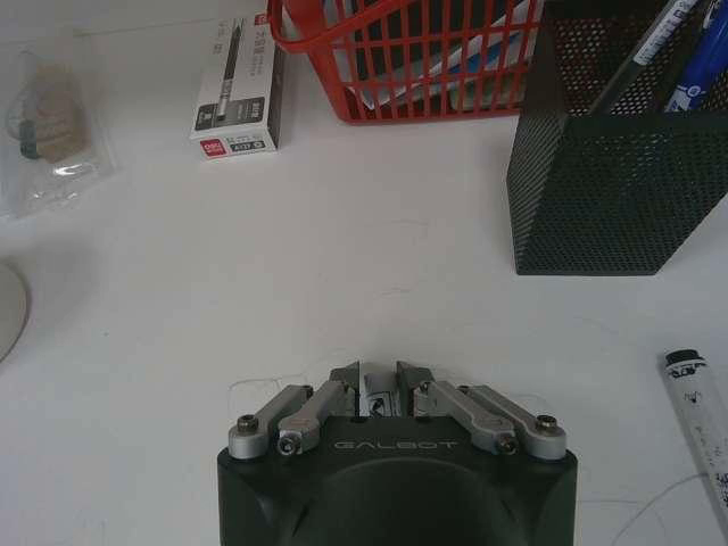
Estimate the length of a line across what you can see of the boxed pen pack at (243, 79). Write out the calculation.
Physical span ≈ 5.9 cm
Edges: (202, 78), (281, 81)
Span in the image = √((281 − 202)² + (81 − 78)²) = 79 px
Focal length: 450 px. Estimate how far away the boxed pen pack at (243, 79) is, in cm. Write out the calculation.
Depth = focal length × physical span ÷ span in the image = 450 × 5.9 ÷ 79 = 33.6 cm
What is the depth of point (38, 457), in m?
0.232
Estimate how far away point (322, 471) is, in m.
0.111
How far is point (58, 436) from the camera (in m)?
0.236
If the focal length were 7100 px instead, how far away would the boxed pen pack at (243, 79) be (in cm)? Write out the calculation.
Depth = focal length × physical span ÷ span in the image = 7100 × 5.9 ÷ 79 = 530.3 cm
